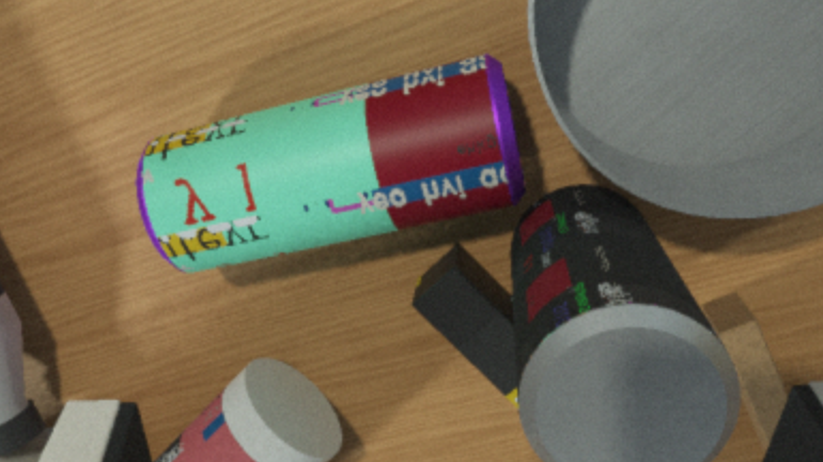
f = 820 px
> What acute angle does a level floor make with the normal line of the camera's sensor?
73°
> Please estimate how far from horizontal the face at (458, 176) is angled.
16°
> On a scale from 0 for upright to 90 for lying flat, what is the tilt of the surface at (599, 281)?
0°
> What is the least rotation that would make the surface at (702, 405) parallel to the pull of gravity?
90°
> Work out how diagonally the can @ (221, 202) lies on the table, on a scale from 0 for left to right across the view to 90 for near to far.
13°
